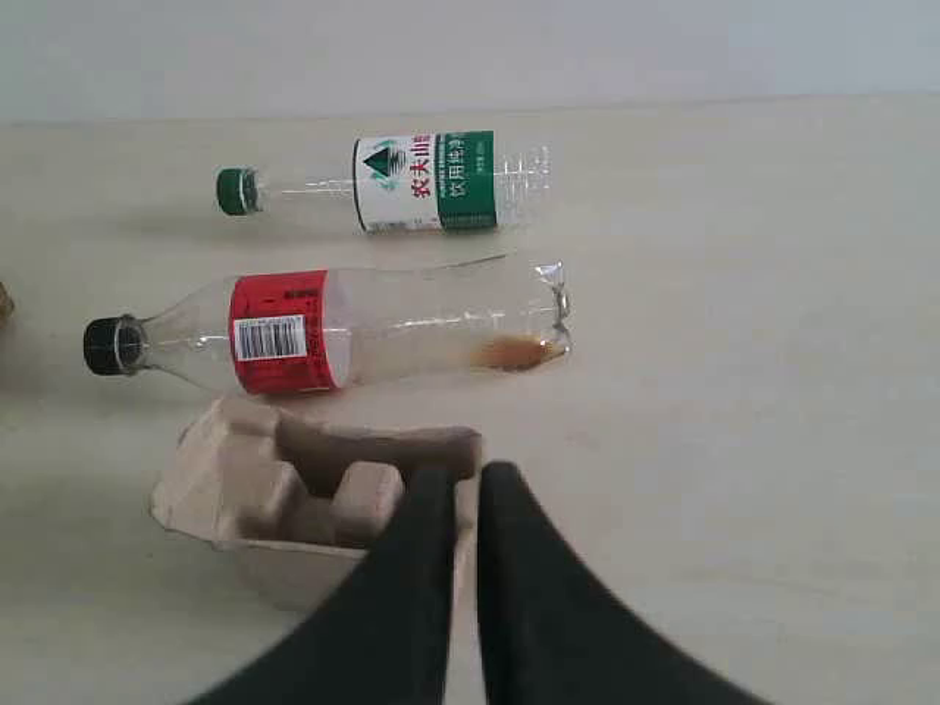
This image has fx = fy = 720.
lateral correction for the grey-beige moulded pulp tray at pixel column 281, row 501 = left
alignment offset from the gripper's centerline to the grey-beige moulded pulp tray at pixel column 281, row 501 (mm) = left 71; down 94
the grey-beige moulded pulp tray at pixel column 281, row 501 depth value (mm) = 285
